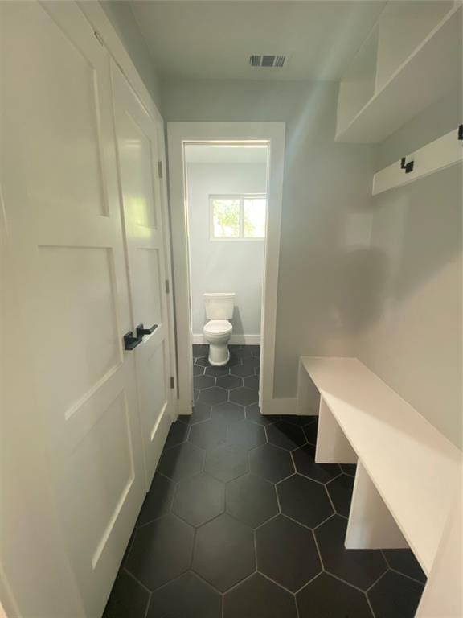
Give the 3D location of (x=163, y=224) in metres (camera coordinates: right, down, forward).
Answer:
(-0.45, -0.56, 1.66)

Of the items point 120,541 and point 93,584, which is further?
point 120,541

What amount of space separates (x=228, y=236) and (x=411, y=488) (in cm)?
300

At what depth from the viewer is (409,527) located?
0.79m

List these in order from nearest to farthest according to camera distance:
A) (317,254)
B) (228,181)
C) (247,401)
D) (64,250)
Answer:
(64,250) → (317,254) → (247,401) → (228,181)

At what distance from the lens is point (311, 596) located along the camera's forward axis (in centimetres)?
103

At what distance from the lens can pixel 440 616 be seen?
54 centimetres

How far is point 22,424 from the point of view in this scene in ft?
1.86

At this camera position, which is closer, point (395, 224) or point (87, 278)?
point (87, 278)

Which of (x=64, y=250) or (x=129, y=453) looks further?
(x=129, y=453)

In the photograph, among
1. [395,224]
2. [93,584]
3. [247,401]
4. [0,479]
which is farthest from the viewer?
[247,401]

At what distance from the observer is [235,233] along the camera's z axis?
334 cm

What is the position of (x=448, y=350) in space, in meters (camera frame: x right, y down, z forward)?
(0.95, 0.18, 1.10)

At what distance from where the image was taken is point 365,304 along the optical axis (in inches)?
71.5

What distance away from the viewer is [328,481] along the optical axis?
1540 millimetres

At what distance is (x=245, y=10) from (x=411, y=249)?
137 cm

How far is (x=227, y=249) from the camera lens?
330 centimetres

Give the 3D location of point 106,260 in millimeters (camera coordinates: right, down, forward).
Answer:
(-482, -187, 964)

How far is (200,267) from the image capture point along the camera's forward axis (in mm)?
3348

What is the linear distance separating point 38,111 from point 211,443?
1923 mm

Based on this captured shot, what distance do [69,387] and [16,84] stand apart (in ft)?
2.52

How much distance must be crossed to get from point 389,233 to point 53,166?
1.69m

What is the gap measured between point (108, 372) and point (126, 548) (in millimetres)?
894
